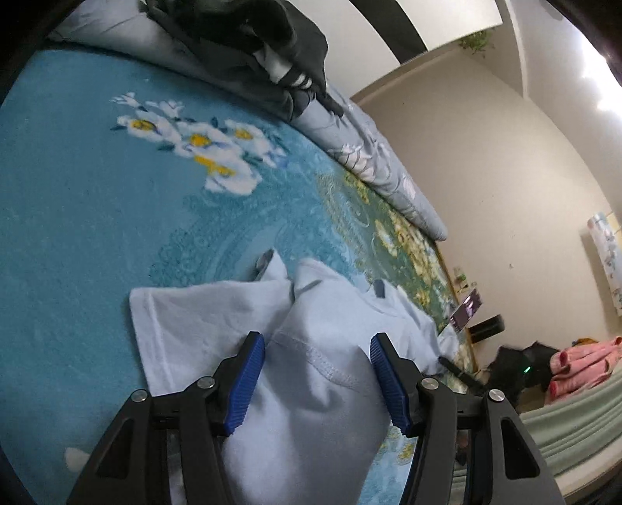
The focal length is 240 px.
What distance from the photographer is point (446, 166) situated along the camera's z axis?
6.583 feet

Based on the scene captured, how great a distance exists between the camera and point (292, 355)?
0.116m

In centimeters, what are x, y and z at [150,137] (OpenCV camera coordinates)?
(-14.7, -12.2, 15.1)

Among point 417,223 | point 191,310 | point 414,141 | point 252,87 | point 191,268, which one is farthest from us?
point 414,141

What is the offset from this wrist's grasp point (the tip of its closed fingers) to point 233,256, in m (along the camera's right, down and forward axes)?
(-0.062, -0.047, 0.046)

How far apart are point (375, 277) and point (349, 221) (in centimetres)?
9.8

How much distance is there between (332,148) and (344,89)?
153.4 cm

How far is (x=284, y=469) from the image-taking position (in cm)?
8.1

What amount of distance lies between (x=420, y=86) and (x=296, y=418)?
3514mm

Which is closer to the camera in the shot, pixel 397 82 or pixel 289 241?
pixel 289 241

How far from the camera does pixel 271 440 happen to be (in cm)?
8.9

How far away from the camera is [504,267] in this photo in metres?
1.639

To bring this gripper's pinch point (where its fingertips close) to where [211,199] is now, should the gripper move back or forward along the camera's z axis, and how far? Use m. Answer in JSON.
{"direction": "forward", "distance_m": 0.052}

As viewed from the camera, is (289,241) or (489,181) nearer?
(289,241)

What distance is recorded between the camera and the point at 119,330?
9.3 centimetres

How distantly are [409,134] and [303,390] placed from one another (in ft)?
9.651

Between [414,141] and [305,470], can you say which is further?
[414,141]

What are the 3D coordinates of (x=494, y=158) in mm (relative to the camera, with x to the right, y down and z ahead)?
(1795, -1143, 1673)

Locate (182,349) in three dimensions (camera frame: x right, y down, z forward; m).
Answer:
(-0.074, 0.043, 0.114)

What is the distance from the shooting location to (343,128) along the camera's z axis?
0.454 m

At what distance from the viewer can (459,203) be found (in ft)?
6.331

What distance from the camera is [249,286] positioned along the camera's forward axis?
143 millimetres

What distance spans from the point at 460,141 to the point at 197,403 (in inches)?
110.72

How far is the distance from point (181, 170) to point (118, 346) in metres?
0.149

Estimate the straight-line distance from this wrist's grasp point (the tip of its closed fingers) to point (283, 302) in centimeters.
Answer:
3.6

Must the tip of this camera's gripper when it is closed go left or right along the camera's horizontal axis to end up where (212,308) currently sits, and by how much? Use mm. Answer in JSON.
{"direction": "left", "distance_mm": 59}

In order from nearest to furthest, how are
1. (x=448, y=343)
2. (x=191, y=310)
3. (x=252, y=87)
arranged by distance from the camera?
(x=191, y=310) < (x=252, y=87) < (x=448, y=343)
